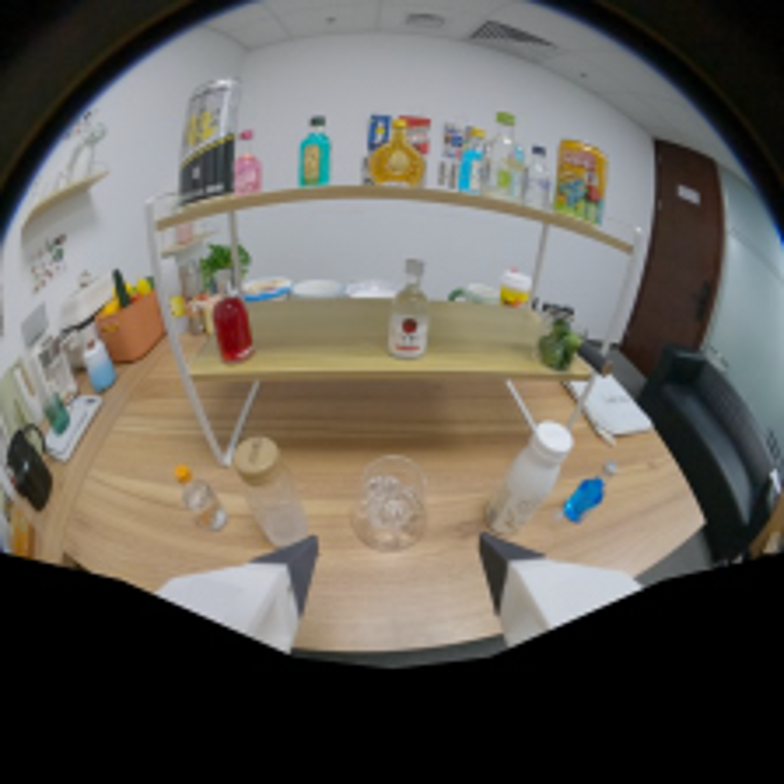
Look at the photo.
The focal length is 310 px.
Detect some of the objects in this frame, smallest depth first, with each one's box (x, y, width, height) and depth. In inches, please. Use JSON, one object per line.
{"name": "clear liquor bottle", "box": [483, 112, 31, 88], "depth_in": 7.3}
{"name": "glass jar with lid", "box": [234, 438, 74, 108], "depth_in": 8.9}
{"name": "teal bottle", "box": [301, 116, 31, 70], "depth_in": 10.0}
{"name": "white bottle", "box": [486, 420, 88, 116], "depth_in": 10.1}
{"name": "red bottle", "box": [214, 284, 42, 80], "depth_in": 10.7}
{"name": "golden liquor bottle", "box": [368, 119, 56, 67], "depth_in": 10.8}
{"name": "clear liquor bottle", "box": [175, 466, 53, 66], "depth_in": 10.8}
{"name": "clear drinking glass", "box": [354, 455, 73, 95], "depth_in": 10.9}
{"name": "white bottle", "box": [525, 147, 25, 63], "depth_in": 10.9}
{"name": "white bottle", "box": [388, 259, 42, 101], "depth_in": 11.0}
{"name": "green glass jar", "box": [539, 315, 42, 56], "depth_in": 11.8}
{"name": "small blue bottle", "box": [564, 462, 52, 60], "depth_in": 12.2}
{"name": "two-tier wooden shelf", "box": [147, 186, 493, 280], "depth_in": 13.6}

